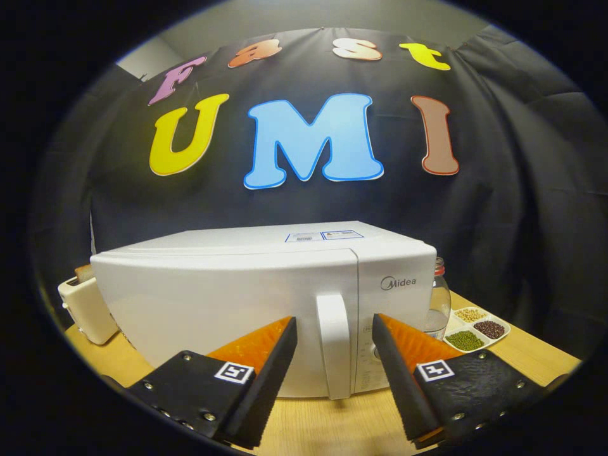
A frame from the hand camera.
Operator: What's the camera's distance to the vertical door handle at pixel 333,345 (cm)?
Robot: Somewhere near 12.2 centimetres.
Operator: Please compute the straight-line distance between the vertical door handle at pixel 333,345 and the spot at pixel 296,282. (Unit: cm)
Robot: Approximately 5.9 centimetres.
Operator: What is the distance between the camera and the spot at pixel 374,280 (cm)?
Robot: Somewhere near 14.5 centimetres.
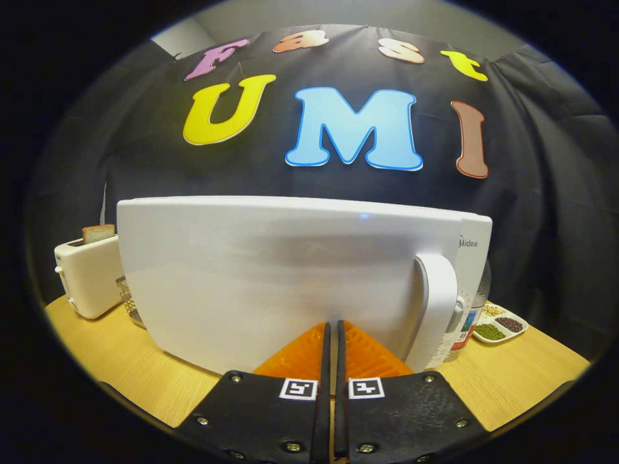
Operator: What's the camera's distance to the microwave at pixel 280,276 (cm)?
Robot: Somewhere near 13.9 centimetres.
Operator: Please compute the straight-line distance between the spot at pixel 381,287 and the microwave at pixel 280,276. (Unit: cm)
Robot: Approximately 7.0 centimetres.
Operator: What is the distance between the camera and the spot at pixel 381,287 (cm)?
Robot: Somewhere near 13.4 centimetres.
